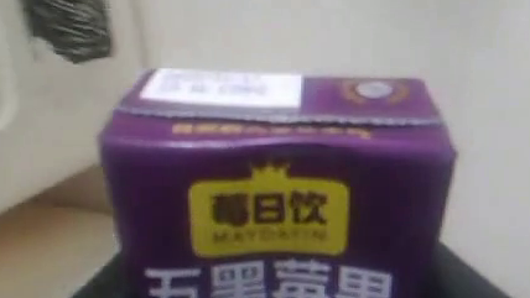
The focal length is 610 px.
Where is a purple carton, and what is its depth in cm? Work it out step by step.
Position in the image: (278, 199)
Endpoints: (131, 276), (424, 276)
Size in pixels = 424 - 131 = 293 px
True size ≈ 4.4 cm
Distance = focal length * true size / size in pixels = 610 * 4.4 / 293 = 9.2 cm
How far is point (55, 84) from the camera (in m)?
0.24
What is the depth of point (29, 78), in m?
0.23
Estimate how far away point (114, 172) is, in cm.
8.5
